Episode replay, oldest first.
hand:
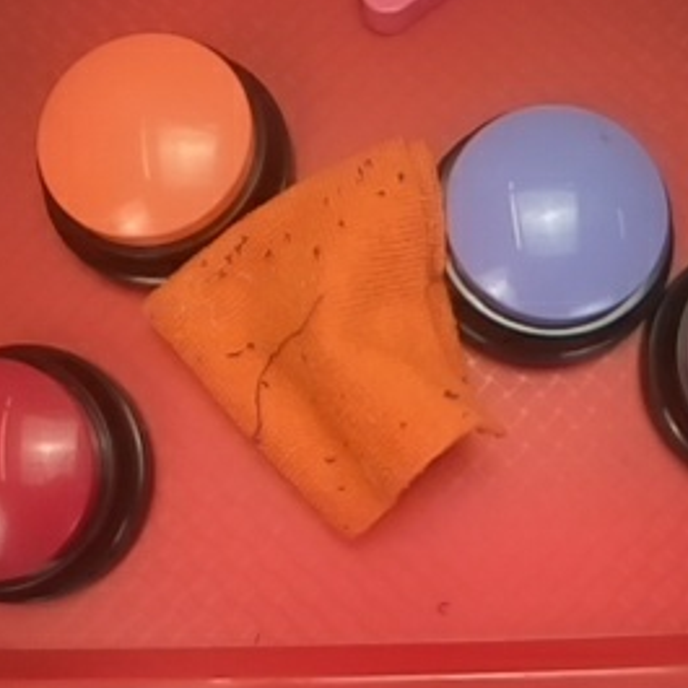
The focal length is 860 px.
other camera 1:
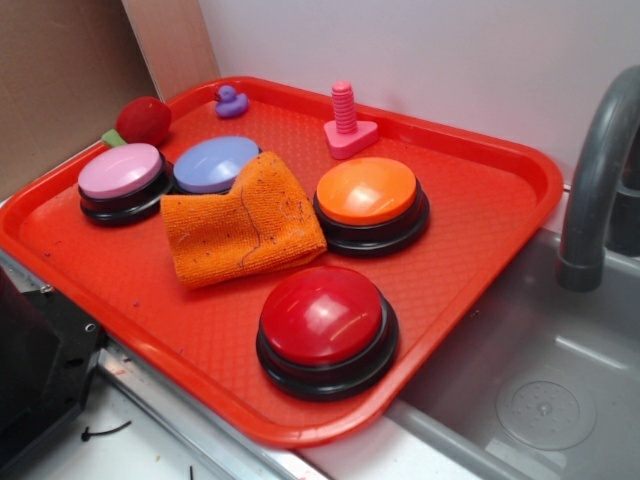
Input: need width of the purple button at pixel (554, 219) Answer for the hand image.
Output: 0.068 m
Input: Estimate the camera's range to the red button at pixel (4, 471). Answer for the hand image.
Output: 0.239 m
